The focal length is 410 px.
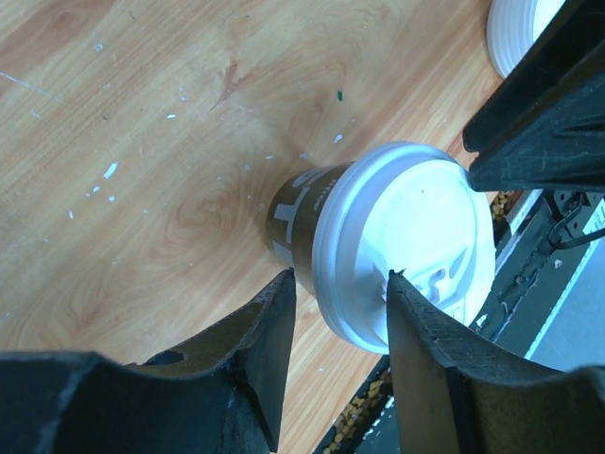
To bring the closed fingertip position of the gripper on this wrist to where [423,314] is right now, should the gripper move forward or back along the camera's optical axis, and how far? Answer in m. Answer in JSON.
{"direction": "back", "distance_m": 0.050}

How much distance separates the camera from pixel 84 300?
0.204 metres

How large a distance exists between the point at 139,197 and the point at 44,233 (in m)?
0.042

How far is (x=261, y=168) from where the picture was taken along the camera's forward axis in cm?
23.3

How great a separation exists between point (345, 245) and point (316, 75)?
133 millimetres

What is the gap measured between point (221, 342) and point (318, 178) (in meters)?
0.126

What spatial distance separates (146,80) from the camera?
0.661 ft

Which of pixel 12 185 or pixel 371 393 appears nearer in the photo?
pixel 12 185

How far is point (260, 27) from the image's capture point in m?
0.221

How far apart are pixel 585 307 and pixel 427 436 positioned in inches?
17.47

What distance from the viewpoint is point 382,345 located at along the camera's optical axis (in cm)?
15.8

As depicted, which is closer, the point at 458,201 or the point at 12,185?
the point at 458,201

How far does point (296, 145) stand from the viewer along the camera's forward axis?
0.787 feet

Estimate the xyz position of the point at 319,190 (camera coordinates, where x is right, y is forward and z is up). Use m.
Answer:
(0.008, 0.184, 0.016)

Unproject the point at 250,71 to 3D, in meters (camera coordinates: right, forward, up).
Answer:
(-0.027, 0.222, 0.083)

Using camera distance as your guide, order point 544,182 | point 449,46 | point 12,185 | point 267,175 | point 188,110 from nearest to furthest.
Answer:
1. point 544,182
2. point 12,185
3. point 188,110
4. point 267,175
5. point 449,46

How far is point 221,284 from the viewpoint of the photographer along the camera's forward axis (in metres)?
0.232

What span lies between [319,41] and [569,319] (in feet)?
1.240

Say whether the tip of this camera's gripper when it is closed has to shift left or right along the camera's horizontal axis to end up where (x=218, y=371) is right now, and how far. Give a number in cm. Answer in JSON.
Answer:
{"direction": "left", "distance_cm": 2.7}

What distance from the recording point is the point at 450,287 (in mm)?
167

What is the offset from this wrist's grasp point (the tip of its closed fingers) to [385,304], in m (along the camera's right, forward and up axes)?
(0.017, 0.003, -0.010)

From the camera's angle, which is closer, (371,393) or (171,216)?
(171,216)

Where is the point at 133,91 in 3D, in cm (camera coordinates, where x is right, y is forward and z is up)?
(-7.8, 20.0, 6.4)

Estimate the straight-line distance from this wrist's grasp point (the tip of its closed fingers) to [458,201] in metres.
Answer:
0.058

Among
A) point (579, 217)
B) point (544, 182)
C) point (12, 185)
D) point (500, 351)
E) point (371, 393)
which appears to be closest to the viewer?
point (500, 351)

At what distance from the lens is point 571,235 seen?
0.366 m
